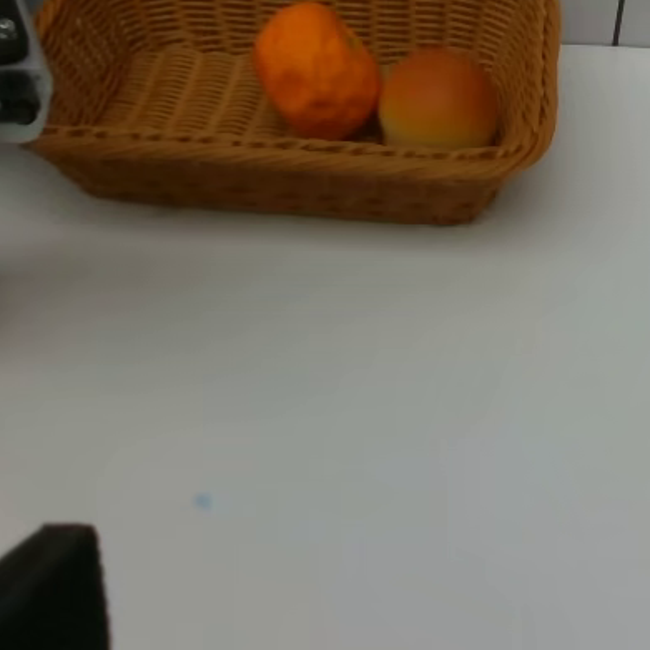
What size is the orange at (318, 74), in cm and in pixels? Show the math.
Real size ≈ 7.3 cm
Edge pixels: (272, 17), (359, 126)
Apparent size = √((359 − 272)² + (126 − 17)²) = 139 px
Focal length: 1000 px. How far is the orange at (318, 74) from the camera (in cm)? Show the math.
Depth = focal length × real size ÷ apparent size = 1000 × 7.3 ÷ 139 = 52.5 cm
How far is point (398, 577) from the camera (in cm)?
40.4
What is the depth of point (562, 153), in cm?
58.8
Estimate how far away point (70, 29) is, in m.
0.585
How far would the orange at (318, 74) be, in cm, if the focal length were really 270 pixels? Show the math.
Depth = focal length × real size ÷ apparent size = 270 × 7.3 ÷ 139 = 14.2 cm
